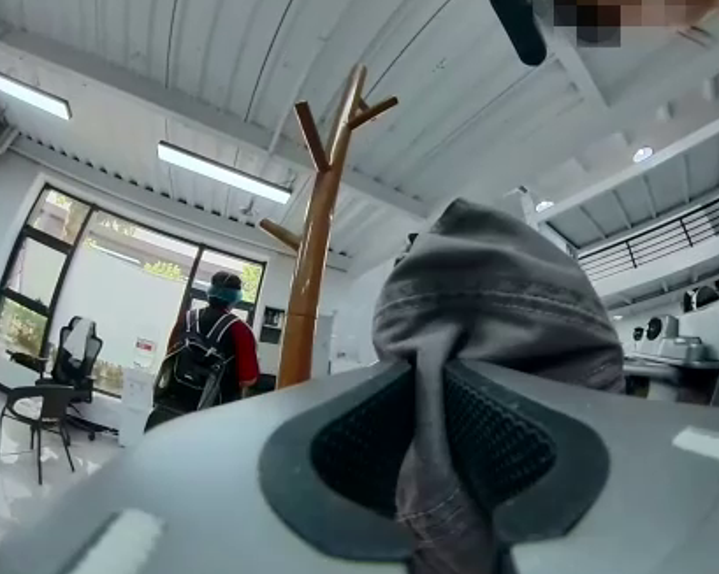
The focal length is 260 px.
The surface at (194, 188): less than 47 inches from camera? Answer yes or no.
no
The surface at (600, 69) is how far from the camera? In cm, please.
93.1 centimetres
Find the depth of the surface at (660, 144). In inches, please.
36.6 inches
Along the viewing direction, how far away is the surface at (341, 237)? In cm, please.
379.8 centimetres
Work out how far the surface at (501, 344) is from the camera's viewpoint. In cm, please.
10.0 centimetres
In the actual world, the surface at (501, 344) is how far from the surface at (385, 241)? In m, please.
3.372 metres
